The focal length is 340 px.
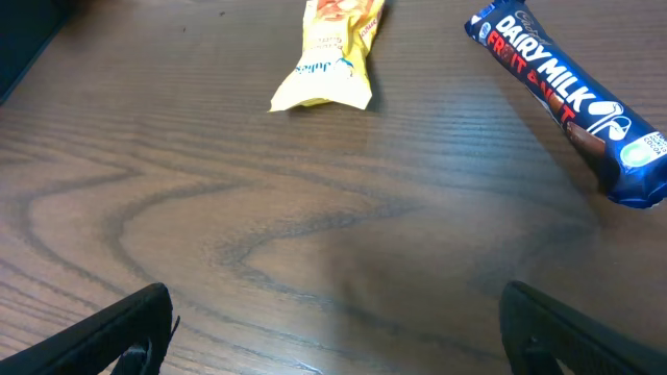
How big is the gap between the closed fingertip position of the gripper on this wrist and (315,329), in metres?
0.086

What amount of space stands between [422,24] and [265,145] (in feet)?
0.467

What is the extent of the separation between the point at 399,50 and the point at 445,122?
69mm

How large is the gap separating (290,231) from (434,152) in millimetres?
96

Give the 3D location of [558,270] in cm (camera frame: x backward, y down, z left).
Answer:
(-15.7, 4.0, -10.7)

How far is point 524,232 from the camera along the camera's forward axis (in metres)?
0.167

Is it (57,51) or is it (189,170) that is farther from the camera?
(57,51)

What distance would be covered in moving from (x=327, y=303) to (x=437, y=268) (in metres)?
0.059

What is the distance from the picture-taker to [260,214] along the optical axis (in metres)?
0.207

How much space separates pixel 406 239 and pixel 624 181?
3.89 inches

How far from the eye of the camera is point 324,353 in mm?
165

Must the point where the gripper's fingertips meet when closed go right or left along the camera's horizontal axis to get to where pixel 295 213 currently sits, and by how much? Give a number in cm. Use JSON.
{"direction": "left", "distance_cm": 2.1}

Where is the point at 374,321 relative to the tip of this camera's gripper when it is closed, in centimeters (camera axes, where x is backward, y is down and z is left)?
(-7.2, 3.2, -2.2)

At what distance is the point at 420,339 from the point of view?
0.159 meters

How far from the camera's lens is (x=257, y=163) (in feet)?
0.732

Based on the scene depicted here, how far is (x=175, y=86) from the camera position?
0.275 m

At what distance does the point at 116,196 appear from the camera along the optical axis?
240 millimetres

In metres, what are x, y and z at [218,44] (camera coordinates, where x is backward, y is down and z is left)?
(-0.285, -0.120, 0.095)

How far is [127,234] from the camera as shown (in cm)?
22.3

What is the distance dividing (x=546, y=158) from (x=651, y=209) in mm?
49

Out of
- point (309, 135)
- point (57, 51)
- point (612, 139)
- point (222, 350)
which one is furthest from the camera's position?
point (57, 51)

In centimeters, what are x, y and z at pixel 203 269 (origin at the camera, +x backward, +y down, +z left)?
(-20.0, 4.9, 7.5)

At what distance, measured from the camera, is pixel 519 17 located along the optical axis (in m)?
0.192

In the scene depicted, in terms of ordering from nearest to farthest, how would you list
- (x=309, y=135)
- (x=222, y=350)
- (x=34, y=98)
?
1. (x=222, y=350)
2. (x=309, y=135)
3. (x=34, y=98)

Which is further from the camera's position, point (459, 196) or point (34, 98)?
point (34, 98)

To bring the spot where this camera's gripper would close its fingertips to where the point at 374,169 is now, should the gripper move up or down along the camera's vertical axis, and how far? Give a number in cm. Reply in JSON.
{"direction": "up", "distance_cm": 4.5}
